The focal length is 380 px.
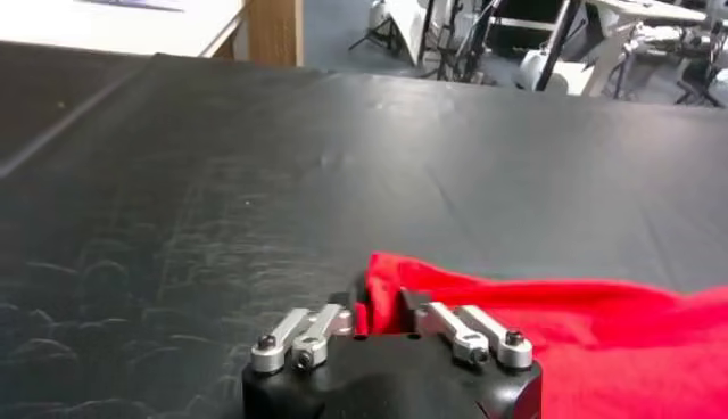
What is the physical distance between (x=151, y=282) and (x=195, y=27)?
1.876ft

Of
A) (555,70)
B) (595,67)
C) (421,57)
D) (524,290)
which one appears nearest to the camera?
(524,290)

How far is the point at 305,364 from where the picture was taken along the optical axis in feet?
0.49

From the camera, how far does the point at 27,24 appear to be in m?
0.55

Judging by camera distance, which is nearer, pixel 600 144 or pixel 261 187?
pixel 261 187

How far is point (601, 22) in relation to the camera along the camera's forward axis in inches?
96.04

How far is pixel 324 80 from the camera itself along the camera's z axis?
48.9 centimetres

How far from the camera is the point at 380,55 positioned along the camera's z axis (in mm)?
3189

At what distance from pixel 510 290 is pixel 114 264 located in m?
0.25

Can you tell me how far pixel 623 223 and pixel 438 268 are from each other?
18.9 cm

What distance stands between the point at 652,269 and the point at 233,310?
11.85 inches

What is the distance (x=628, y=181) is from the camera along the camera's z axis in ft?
1.24

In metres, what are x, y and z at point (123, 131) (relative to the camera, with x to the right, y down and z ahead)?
(-0.223, -0.073, 0.343)

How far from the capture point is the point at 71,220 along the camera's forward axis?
250mm

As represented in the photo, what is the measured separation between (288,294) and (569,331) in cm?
16.4

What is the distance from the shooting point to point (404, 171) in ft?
1.13

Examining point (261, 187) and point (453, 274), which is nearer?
point (453, 274)

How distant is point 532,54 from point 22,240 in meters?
3.23

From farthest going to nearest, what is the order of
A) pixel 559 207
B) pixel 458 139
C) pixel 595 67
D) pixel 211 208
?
pixel 595 67
pixel 458 139
pixel 559 207
pixel 211 208

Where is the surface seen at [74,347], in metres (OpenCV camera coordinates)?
(-0.145, 0.068, 0.184)

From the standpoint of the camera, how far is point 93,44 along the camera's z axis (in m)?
0.51

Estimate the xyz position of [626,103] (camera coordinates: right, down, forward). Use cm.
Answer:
(38.8, -15.9, 54.9)
